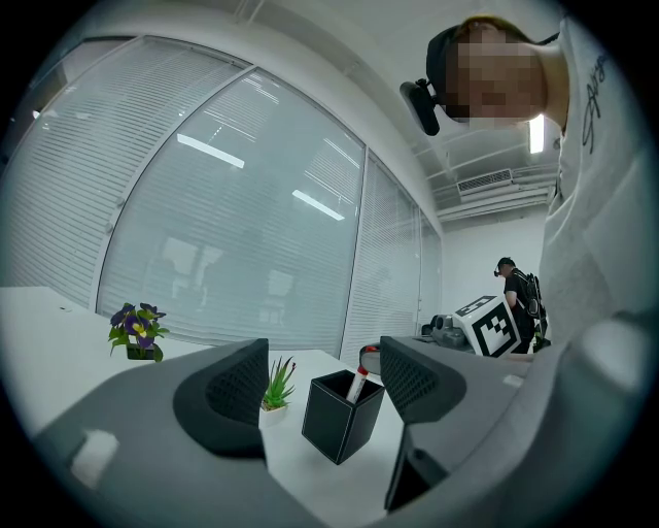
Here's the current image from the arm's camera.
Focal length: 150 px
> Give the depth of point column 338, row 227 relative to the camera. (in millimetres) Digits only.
863
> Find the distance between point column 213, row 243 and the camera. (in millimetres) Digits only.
481
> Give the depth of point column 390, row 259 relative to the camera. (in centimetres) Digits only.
120
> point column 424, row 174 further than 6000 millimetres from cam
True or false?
False
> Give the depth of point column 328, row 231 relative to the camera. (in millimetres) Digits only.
819
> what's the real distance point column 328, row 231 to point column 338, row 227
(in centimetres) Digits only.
8
